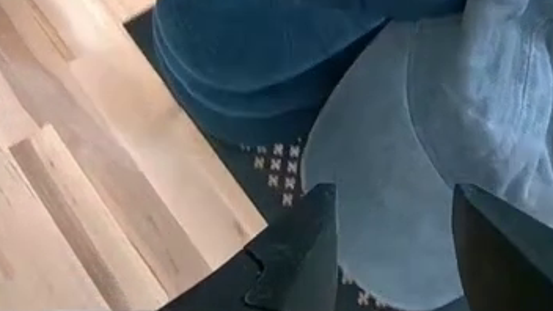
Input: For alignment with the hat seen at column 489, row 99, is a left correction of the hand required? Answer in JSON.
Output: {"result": false}
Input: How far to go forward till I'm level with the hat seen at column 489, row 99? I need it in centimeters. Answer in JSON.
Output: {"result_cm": 13.5}
